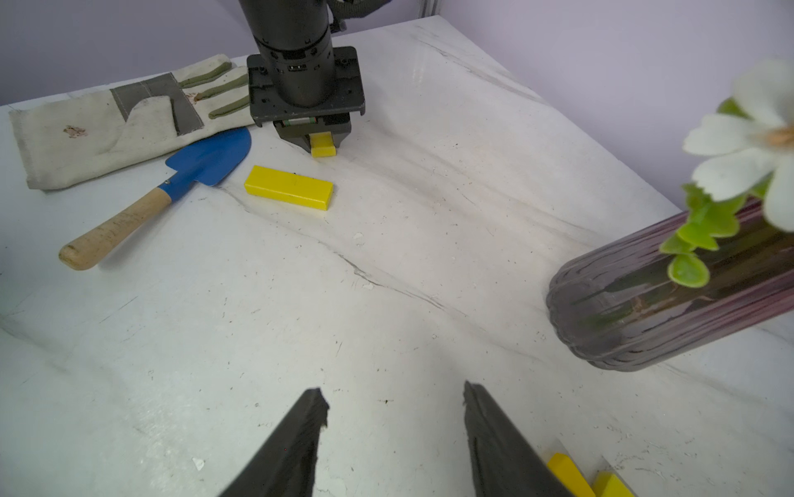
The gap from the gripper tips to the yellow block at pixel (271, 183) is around 11.0 inches.
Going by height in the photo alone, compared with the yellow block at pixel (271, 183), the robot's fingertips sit lower.
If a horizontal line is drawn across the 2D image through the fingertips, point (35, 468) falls below it.
